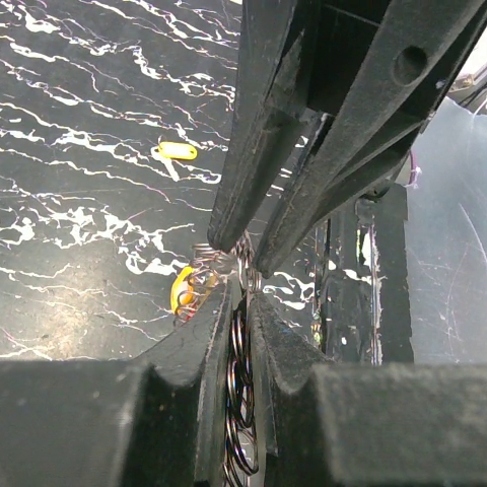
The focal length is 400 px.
the yellow key at (167,149) horizontal offset from tool tip = Left: 93 mm
jaw tips to the yellow key at (167,149) forward along the gripper's axis = 324 mm
